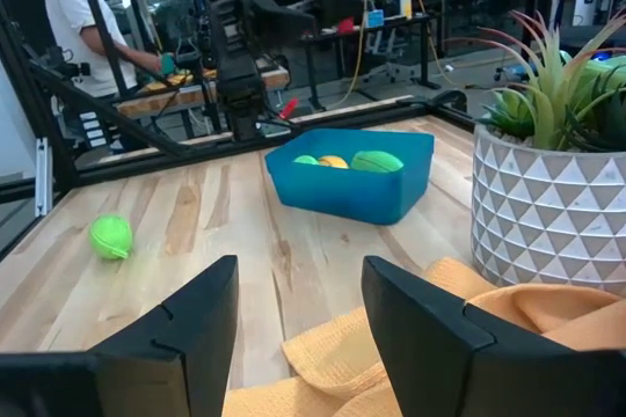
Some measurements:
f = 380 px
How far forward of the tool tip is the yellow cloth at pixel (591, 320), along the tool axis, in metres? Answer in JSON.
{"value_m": 0.093}
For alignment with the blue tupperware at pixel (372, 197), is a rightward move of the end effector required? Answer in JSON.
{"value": true}
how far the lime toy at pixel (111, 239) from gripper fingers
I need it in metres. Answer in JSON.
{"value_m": 0.401}
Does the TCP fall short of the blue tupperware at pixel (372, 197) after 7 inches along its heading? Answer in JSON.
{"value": true}
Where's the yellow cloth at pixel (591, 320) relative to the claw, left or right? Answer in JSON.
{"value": "right"}
